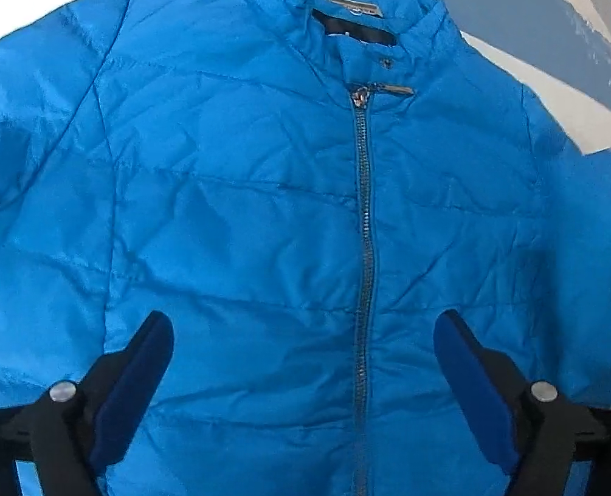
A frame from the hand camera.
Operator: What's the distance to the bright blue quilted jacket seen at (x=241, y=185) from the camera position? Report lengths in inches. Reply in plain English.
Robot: Seen from the camera, the bright blue quilted jacket seen at (x=241, y=185) lies at a depth of 7.5 in.
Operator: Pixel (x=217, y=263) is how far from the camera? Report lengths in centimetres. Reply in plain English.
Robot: Pixel (x=217, y=263) sits 17.5 cm from the camera.
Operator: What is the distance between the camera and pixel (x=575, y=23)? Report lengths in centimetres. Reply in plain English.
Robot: The range from the camera to pixel (x=575, y=23) is 44.2 cm.
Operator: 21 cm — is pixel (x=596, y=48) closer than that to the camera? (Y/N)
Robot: N
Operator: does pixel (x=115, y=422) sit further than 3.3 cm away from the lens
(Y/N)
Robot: Y
